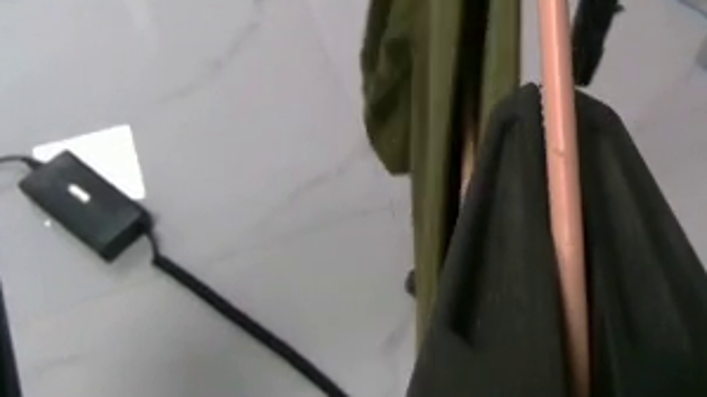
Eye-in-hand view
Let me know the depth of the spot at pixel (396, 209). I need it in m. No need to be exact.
Approx. 1.4 m.
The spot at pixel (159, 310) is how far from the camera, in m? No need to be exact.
Approx. 1.2 m.
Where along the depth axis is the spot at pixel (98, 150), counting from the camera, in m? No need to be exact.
Approx. 1.4 m.
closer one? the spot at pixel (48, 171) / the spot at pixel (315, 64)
The spot at pixel (48, 171).
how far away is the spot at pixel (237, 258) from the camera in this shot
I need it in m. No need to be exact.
Approx. 1.3 m.
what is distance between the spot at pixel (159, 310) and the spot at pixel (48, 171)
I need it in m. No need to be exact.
Approx. 0.3 m.
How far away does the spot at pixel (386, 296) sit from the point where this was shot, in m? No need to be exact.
Approx. 1.3 m.
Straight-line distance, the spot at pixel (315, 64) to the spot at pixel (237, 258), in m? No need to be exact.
Approx. 0.4 m.
